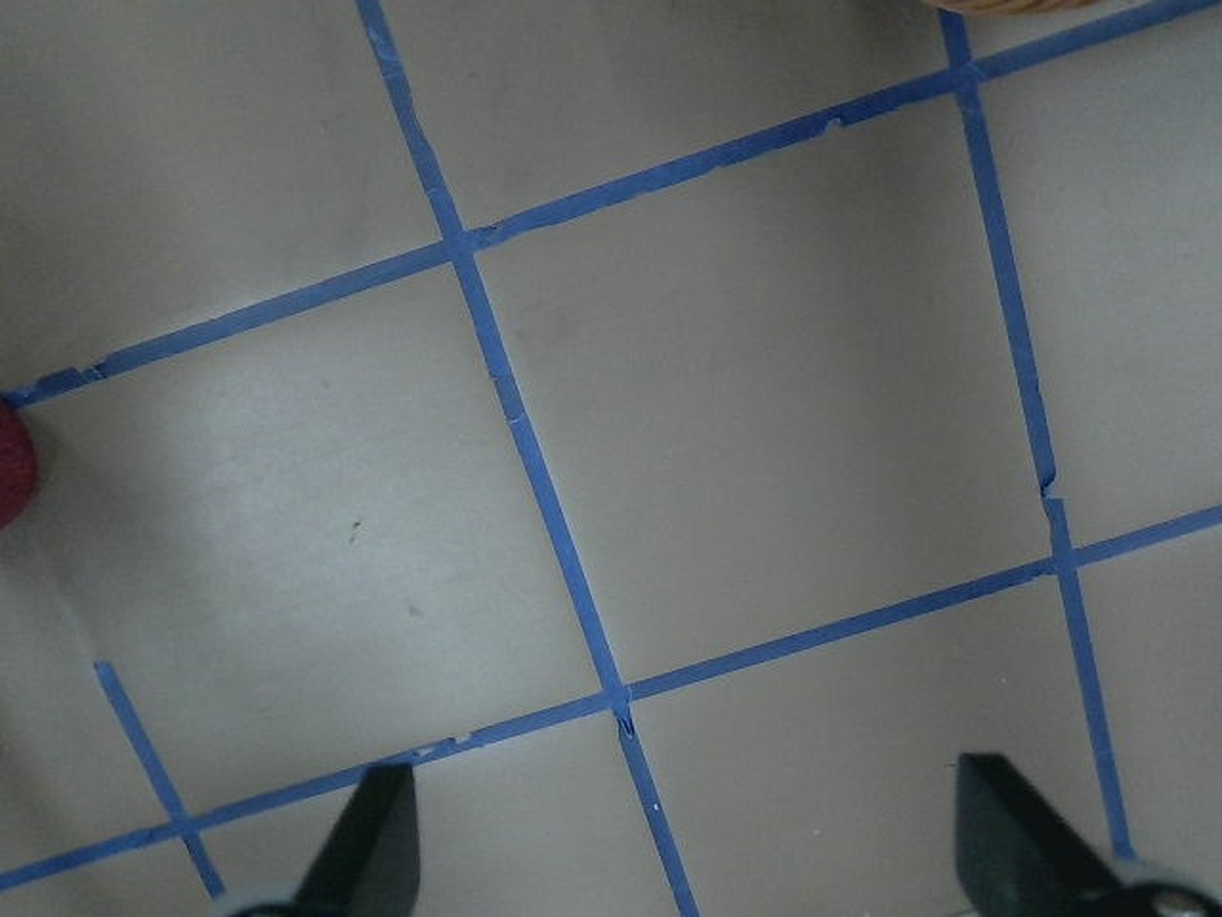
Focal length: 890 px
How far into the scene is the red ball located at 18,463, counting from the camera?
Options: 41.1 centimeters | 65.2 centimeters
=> 41.1 centimeters
